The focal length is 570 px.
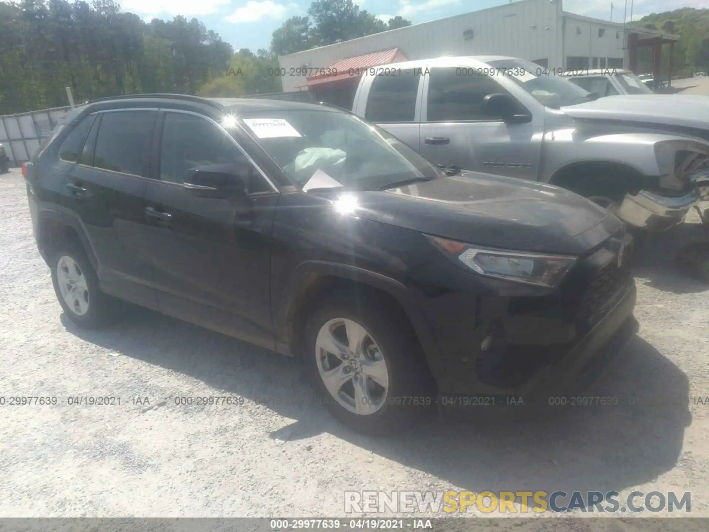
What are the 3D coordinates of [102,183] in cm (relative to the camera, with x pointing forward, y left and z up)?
(424, 187, 61)

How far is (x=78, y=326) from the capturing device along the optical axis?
4938 millimetres

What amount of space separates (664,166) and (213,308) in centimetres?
369

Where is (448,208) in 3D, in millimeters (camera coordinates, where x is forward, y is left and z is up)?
(2900, -476, 290)

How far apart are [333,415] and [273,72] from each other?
11.9m

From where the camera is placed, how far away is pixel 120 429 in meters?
3.40

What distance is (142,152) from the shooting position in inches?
160

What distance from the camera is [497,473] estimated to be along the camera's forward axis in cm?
274

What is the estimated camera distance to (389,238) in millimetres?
2775

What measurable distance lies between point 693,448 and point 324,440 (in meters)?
1.85

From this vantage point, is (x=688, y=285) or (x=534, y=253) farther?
(x=688, y=285)

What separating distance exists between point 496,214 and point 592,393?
1.27 meters

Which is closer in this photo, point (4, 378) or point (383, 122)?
point (4, 378)

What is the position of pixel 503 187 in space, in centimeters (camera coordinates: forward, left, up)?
(359, -94, 49)

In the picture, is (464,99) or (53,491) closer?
(53,491)

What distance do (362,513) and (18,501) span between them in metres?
1.74

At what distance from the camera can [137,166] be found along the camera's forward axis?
4.05 meters

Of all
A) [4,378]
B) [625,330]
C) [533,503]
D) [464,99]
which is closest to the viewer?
[533,503]

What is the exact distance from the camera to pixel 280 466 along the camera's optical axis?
2.93 meters

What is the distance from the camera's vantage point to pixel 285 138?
11.8ft

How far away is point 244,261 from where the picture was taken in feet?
11.0

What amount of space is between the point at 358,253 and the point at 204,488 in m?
1.38

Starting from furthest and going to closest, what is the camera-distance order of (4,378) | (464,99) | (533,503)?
(464,99) > (4,378) > (533,503)
